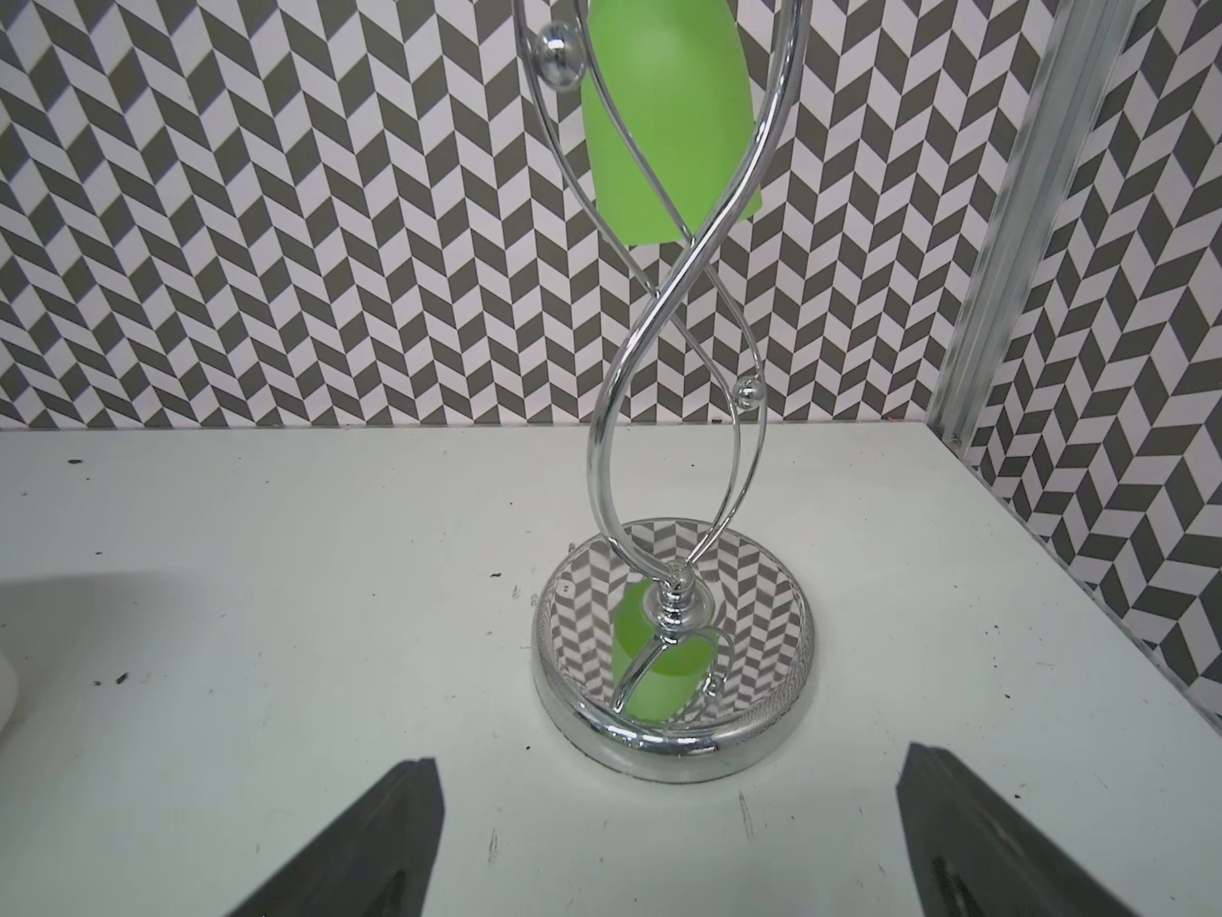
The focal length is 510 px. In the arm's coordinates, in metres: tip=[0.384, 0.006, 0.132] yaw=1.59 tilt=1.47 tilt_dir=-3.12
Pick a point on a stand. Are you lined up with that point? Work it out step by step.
Stand: at (669, 743)
Where the gripper would land, going straight down: below the image
Offset right in the image ≈ 0.010 m
Offset up in the image ≈ 0.067 m
Image right, in the arm's axes = (cos(yaw), sin(yaw)) = (cos(1.59), sin(1.59)) = (-0.019, 1.000)
Image up, in the arm's axes = (-sin(yaw), cos(yaw)) = (-1.000, -0.019)
Move = offset right × image right + offset up × image up = 0.010 × (-0.019, 1.000) + 0.067 × (-1.000, -0.019) = (-0.067, 0.009) m
Target = tip + move = (0.384, 0.006) + (-0.067, 0.009) = (0.317, 0.015) m
Distance to move = √((-0.067)² + 0.009²) = 0.068 m
Lined up (within 0.02 m)? 0.068 ≥ 0.02, so no
